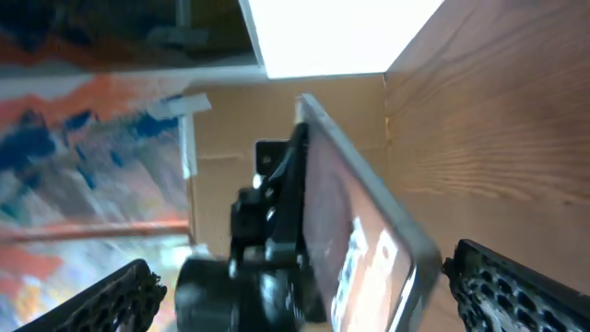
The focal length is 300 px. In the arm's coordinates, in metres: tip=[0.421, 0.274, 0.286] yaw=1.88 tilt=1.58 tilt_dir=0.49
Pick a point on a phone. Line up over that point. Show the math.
Phone: at (383, 254)
Going straight down, the gripper lands at: (375, 273)
Offset right in the image ≈ -0.009 m, ignoring height (the point only appears right of the landing spot because of the viewpoint)
Offset up in the image ≈ 0.000 m
Image right, in the arm's axes = (cos(yaw), sin(yaw)) = (cos(1.88), sin(1.88)) = (-0.304, 0.953)
Image up, in the arm's axes = (-sin(yaw), cos(yaw)) = (-0.953, -0.304)
Move = offset right × image right + offset up × image up = -0.009 × (-0.304, 0.953) + 0.000 × (-0.953, -0.304) = (0.003, -0.009) m
Goal = tip + move = (0.421, 0.274) + (0.003, -0.009) = (0.424, 0.265) m
Length of the move = √(0.003² + (-0.009)²) = 0.009 m
Already lined up (within 0.02 m)? 0.009 < 0.02, so yes
